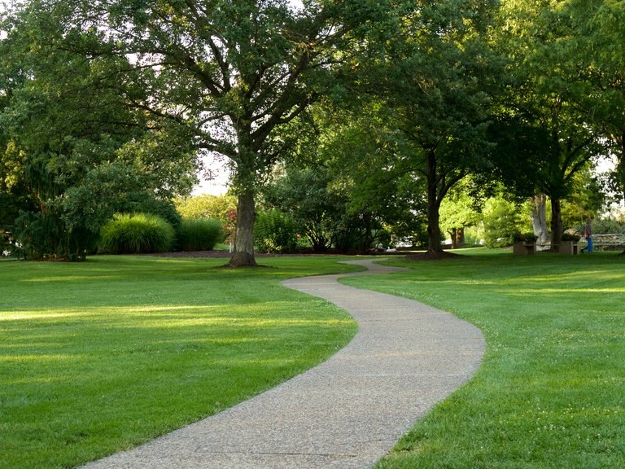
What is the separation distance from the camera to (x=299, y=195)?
4447 centimetres

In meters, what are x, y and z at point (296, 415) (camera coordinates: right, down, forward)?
(-0.12, 1.43, 5.65)

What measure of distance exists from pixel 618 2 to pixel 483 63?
673cm

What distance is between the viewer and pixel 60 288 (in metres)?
20.2

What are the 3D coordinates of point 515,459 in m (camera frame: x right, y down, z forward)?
(1.25, 1.39, 4.32)

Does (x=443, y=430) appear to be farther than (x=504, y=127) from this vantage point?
No

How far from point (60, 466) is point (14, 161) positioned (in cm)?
3301

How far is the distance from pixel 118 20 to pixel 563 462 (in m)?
20.5

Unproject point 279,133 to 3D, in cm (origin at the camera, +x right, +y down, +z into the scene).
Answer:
(-133, -408, 2896)

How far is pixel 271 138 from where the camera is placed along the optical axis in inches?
1136

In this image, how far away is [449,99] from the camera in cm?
2414

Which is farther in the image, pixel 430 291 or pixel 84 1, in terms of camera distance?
pixel 84 1

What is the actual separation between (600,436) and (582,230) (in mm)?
49559

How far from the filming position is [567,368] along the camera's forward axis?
23.2 ft

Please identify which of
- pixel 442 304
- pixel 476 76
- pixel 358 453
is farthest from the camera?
pixel 476 76

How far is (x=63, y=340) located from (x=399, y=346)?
4565 millimetres

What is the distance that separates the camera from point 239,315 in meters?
12.5

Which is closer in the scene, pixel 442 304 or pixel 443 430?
pixel 443 430

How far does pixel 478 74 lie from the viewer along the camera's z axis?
26539 mm

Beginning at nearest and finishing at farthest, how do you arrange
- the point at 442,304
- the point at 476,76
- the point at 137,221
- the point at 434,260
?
1. the point at 442,304
2. the point at 476,76
3. the point at 434,260
4. the point at 137,221

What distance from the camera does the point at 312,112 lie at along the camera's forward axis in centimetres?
2594

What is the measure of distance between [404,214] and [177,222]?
15067mm

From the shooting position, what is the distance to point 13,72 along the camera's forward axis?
3283 centimetres
